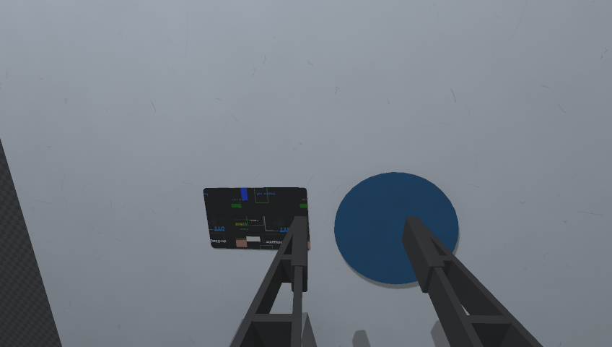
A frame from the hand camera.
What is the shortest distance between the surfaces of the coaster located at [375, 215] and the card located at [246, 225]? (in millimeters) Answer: Around 20 mm
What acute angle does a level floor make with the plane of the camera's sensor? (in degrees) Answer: Around 18°
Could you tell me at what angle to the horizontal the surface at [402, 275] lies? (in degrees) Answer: Around 0°
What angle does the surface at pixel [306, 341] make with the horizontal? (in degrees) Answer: Around 90°
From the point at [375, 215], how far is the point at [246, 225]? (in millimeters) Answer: Around 104 mm
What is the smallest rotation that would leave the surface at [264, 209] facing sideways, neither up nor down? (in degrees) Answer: Around 90°
